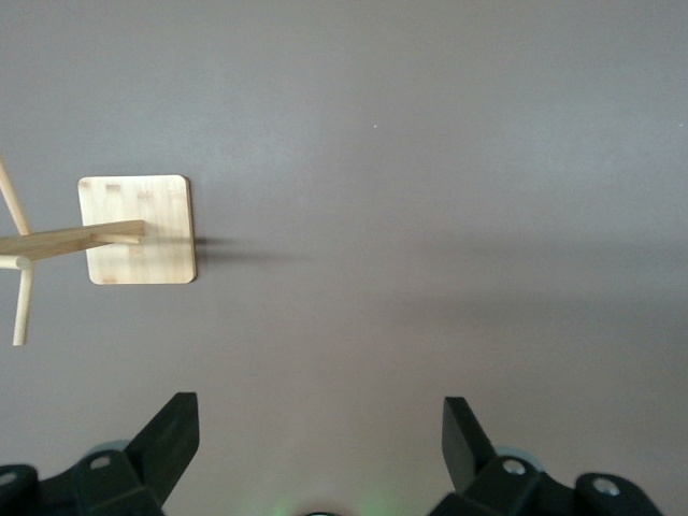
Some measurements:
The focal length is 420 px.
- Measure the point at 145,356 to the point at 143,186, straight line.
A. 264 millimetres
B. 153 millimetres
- A. 264 millimetres
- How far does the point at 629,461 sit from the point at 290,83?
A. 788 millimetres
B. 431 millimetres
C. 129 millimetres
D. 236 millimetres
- A. 788 millimetres
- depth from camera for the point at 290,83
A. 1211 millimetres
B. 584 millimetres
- B. 584 millimetres
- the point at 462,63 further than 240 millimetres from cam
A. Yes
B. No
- A. Yes
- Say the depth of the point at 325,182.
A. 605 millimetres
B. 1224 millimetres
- A. 605 millimetres
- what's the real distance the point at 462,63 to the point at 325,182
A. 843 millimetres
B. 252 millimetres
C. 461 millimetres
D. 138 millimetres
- B. 252 millimetres
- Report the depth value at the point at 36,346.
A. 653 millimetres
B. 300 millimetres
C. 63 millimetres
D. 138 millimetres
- A. 653 millimetres
